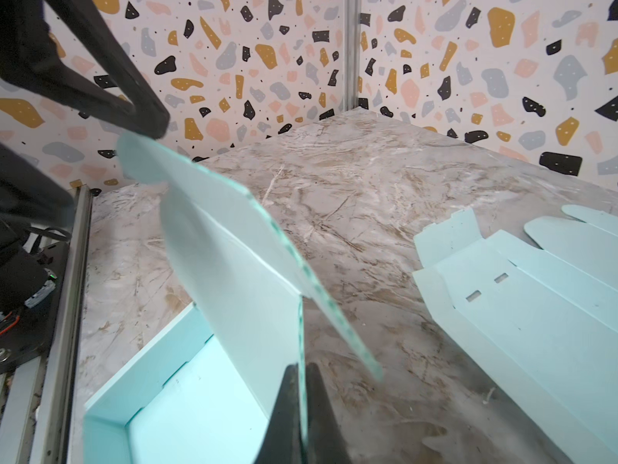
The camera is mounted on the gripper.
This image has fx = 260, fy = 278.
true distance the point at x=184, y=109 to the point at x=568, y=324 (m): 0.725
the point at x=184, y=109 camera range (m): 0.595
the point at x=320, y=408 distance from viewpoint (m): 0.072
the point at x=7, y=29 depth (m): 0.098
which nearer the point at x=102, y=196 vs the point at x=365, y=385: point at x=365, y=385
